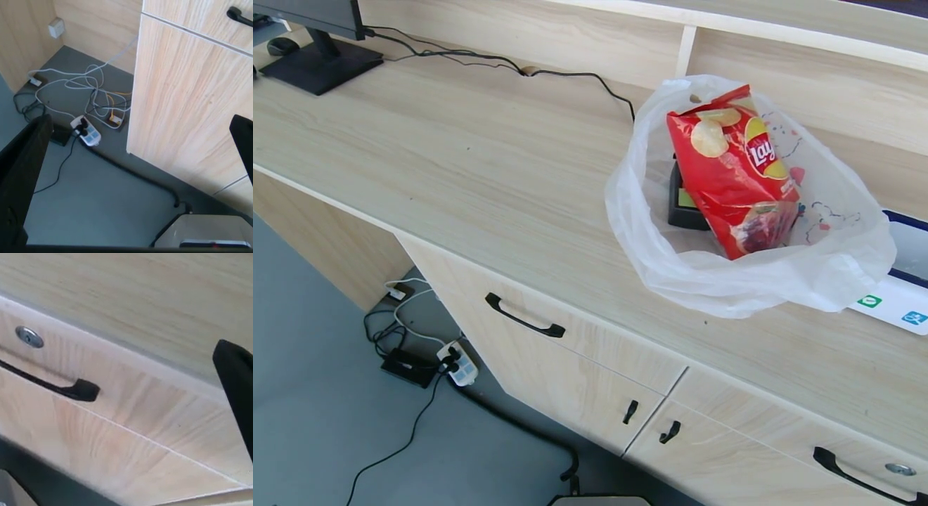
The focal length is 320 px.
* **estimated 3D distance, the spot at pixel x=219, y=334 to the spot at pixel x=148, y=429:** 4.3 inches
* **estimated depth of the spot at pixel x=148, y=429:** 11.4 inches
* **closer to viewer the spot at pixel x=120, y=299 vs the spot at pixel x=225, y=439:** The spot at pixel x=120, y=299
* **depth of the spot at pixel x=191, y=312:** 8.8 inches
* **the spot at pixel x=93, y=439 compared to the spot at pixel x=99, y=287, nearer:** The spot at pixel x=99, y=287
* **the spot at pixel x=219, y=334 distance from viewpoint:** 8.7 inches
